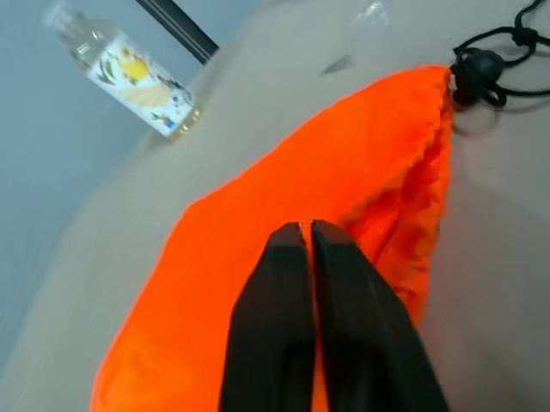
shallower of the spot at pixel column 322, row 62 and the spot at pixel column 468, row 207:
spot at pixel column 468, row 207
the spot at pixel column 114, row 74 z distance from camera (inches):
14.4
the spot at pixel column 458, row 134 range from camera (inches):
5.5
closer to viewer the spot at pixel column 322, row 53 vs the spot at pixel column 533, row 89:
spot at pixel column 533, row 89
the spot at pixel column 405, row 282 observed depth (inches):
4.1
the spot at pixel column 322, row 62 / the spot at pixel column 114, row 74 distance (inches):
9.3
